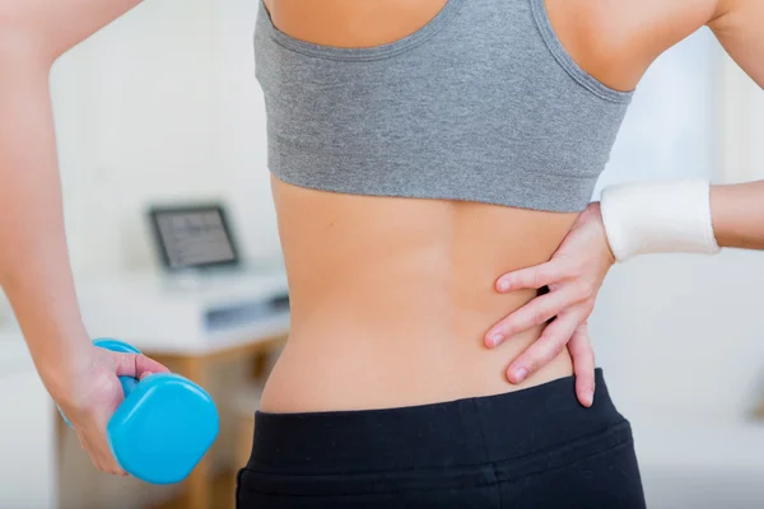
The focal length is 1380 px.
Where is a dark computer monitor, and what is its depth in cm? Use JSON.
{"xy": [194, 237], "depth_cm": 294.9}
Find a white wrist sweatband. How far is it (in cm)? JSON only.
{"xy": [658, 218], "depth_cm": 114.5}
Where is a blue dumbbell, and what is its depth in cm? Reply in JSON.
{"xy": [159, 424], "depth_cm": 97.3}
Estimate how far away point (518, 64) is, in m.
0.97
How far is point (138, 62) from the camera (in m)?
3.02
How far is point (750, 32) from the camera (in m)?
1.04
